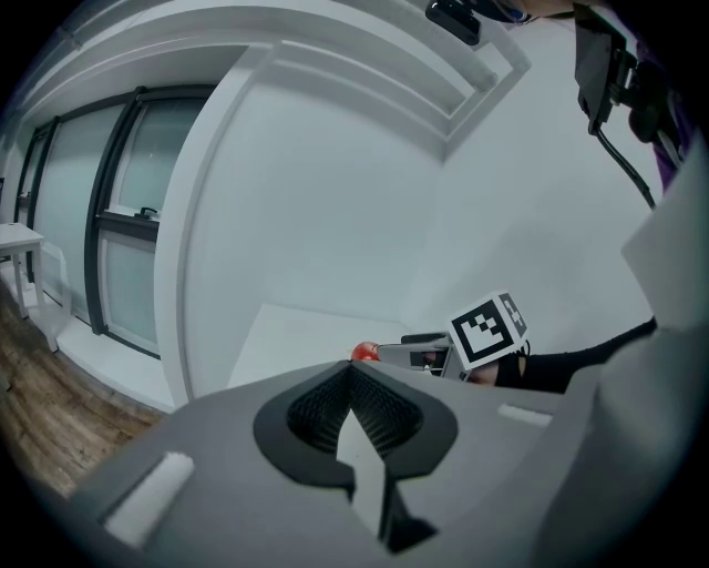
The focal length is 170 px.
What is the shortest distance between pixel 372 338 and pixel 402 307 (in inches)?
11.96

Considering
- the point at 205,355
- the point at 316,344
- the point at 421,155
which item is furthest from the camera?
the point at 421,155

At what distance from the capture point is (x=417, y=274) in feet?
2.464

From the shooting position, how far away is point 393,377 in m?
0.084

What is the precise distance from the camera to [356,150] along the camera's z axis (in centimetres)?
55.5

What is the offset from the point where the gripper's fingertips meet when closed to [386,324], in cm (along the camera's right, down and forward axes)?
(13.9, 13.3, 60.9)

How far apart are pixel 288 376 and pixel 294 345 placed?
0.333m

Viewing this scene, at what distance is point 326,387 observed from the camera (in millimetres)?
80

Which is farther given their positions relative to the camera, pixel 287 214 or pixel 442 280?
pixel 442 280

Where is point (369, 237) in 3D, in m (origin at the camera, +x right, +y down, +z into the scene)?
(0.066, -0.178, 0.653)

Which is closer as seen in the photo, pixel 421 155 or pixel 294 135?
pixel 294 135

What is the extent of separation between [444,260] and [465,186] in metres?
0.326

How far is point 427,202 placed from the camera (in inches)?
27.59

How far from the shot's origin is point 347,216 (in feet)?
1.993

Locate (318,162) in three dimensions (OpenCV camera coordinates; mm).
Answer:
(-125, -438, 528)

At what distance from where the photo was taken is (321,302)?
0.651 meters

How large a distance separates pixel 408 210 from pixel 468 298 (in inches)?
17.29

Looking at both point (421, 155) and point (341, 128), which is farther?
point (421, 155)

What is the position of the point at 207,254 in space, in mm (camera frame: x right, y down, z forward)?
(-514, -99, 480)

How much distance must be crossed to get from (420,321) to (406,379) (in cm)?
65.3

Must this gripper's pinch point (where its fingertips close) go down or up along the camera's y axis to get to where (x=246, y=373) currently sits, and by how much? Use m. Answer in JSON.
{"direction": "down", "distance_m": 0.109}

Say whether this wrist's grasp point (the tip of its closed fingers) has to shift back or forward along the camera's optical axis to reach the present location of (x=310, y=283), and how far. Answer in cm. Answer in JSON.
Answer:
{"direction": "forward", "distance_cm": 51.1}

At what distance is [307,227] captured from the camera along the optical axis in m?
0.573

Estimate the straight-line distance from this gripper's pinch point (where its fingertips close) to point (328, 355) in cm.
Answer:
31.0

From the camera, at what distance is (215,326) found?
53.5cm

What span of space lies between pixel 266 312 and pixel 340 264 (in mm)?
318

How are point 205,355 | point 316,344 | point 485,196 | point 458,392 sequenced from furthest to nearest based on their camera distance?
point 205,355 → point 485,196 → point 316,344 → point 458,392
